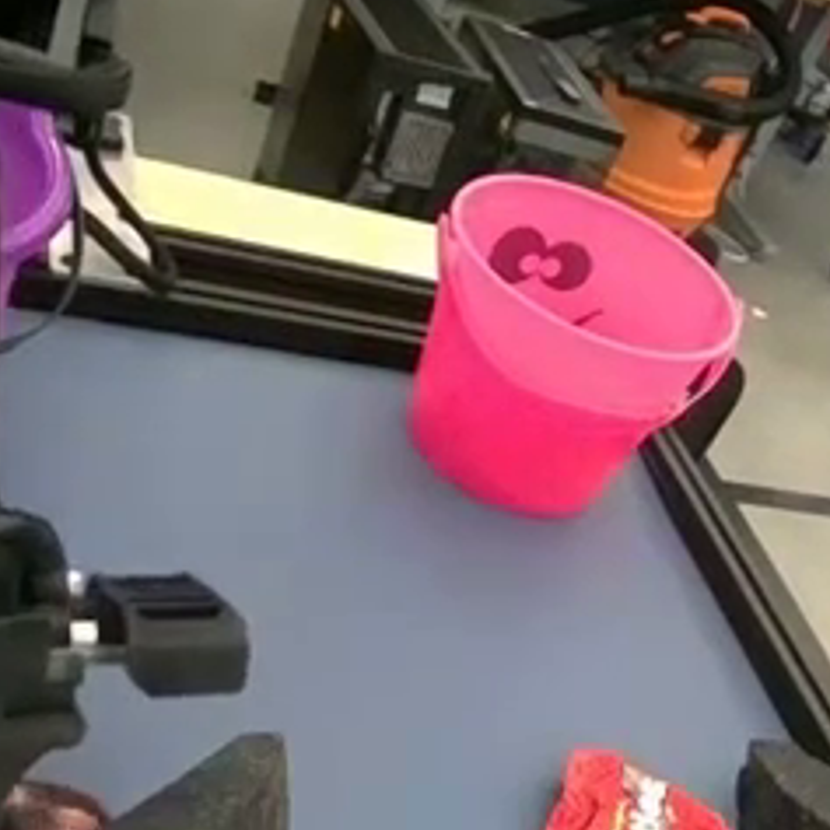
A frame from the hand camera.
Grasp planning: width of the pink basket in cm?
13.4 cm
How far does the pink basket lie from the point of view of this shot in cm?
48.0 cm
